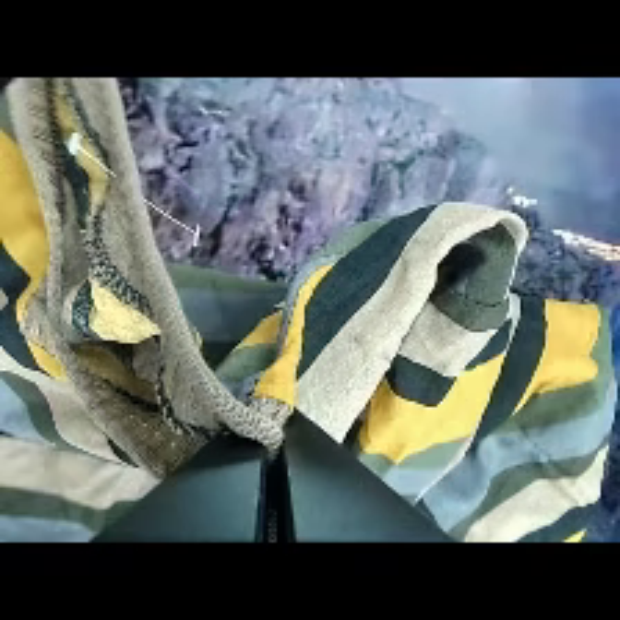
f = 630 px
Camera-to-pixel (485, 488) range?
roughly 32.4 cm
How far away from the viewer does pixel (73, 513) sit?
roughly 30.3 cm
Next, the distance between pixel (554, 435) and pixel (73, 513).
roughly 23.5 cm
Next, the distance between pixel (485, 488) and pixel (618, 391).
roughly 8.1 cm
Pixel (560, 330) is less than 70 cm from camera, true? Answer yes or no.
yes
What's the length of the vector from pixel (87, 496) to pixel (560, 330)?
roughly 23.7 cm
